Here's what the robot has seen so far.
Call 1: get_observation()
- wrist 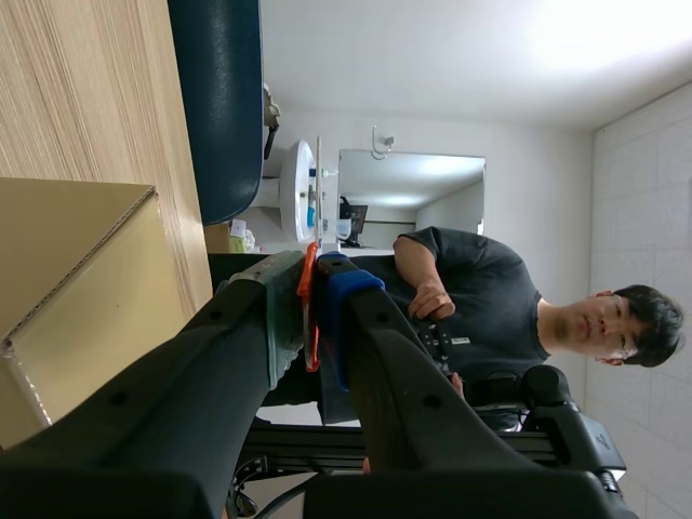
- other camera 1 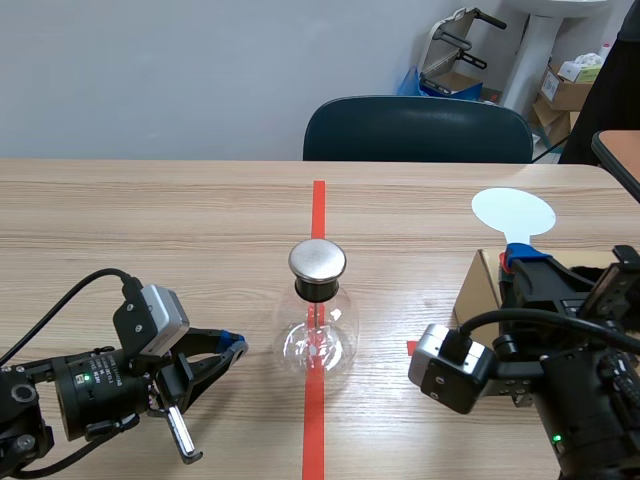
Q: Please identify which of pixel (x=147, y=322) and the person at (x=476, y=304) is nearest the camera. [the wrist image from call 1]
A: pixel (x=147, y=322)
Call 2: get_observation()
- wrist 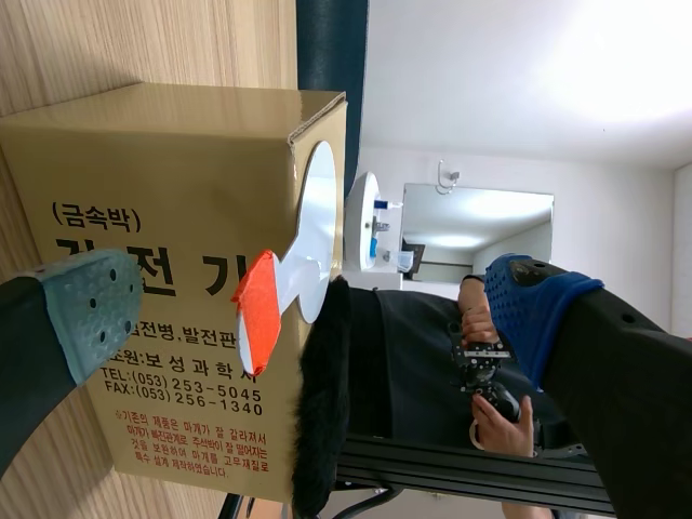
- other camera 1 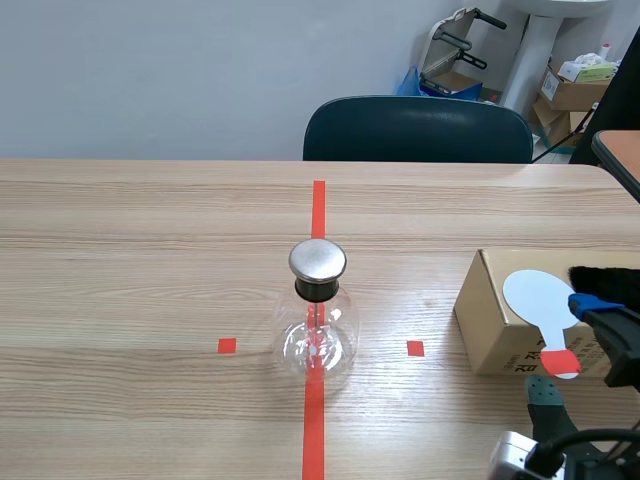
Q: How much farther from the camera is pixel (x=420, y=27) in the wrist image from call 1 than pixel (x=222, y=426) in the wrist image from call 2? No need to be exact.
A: 1435 mm
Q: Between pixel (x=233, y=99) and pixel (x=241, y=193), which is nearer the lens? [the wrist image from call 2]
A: pixel (x=241, y=193)
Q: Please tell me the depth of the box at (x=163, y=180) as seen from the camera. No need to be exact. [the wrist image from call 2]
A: 133 mm
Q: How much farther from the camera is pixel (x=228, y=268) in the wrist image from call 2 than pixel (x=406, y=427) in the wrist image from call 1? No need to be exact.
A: 82 mm
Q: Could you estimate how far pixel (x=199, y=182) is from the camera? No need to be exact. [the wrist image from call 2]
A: 131 mm
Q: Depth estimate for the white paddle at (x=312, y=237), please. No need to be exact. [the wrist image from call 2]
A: 149 mm
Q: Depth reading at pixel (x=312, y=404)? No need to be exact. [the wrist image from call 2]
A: 165 mm
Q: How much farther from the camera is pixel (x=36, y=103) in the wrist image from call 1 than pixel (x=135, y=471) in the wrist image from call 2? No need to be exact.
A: 37 mm
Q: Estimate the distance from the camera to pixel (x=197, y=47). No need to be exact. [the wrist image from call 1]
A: 484 mm
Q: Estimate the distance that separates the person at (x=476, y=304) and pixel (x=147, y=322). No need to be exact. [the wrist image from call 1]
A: 1008 mm
